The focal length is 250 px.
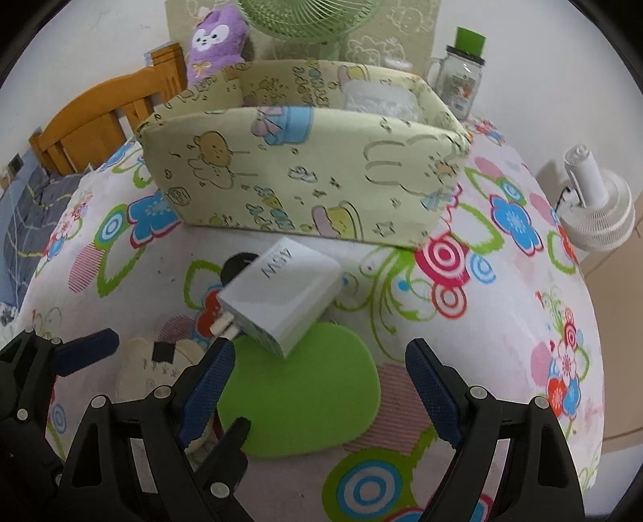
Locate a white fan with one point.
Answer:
(598, 209)

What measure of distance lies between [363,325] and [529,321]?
14.7 cm

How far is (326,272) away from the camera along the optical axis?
0.131 meters

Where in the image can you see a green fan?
(309, 20)

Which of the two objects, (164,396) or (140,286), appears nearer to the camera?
(164,396)

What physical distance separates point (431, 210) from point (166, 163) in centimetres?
16.6

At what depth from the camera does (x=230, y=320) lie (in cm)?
12.6

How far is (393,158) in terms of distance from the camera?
0.108 m

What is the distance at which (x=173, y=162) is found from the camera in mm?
121

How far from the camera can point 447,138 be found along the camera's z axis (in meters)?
0.094

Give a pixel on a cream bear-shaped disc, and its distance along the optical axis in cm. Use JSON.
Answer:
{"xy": [152, 369], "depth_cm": 11.9}

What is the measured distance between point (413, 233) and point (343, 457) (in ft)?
0.471

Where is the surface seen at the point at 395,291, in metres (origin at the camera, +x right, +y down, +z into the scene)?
(0.050, 0.011, 0.160)

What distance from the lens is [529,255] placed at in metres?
0.181

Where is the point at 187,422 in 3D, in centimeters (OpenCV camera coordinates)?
(-4.3, 4.8, 6.1)

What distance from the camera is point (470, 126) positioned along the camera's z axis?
0.328m

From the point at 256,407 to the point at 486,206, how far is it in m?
0.271

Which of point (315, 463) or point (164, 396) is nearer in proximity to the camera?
point (164, 396)

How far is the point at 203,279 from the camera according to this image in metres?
0.161

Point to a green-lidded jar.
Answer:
(461, 76)

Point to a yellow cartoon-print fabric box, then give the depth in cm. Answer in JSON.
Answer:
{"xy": [309, 160], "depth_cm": 11.5}
